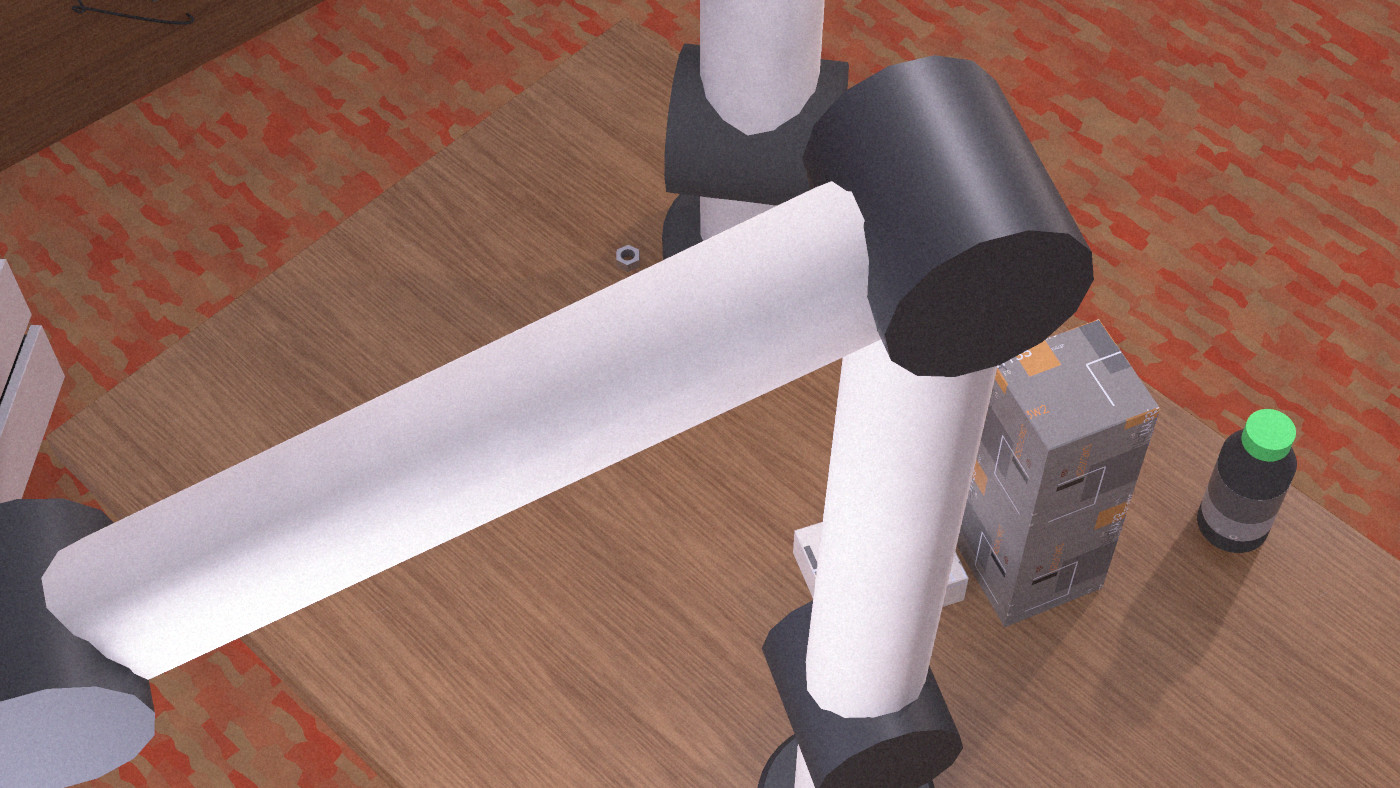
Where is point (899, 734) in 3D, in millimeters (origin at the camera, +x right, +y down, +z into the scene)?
(100, 170, 1005)

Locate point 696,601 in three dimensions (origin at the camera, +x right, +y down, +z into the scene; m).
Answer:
(-0.002, 0.132, 1.284)

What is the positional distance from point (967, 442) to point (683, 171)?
1.693 ft

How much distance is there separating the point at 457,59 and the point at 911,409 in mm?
1870

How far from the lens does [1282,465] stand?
123.4 cm

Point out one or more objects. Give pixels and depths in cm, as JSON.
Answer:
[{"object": "bottle", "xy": [1249, 483], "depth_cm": 124.0}, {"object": "box", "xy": [1055, 472], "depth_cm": 112.9}]

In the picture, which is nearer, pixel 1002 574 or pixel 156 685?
pixel 1002 574

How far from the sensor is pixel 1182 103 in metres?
2.517

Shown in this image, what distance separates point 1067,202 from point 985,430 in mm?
1295

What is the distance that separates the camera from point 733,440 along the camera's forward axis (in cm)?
135.4

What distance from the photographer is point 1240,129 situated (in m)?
2.491

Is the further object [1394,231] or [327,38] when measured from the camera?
[327,38]

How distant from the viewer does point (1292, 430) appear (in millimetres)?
1225

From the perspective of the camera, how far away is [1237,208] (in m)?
2.419

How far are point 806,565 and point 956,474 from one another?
443mm

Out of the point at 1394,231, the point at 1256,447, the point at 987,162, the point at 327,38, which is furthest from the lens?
the point at 327,38

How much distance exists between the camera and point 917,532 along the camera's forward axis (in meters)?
0.867

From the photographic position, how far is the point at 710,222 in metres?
1.372
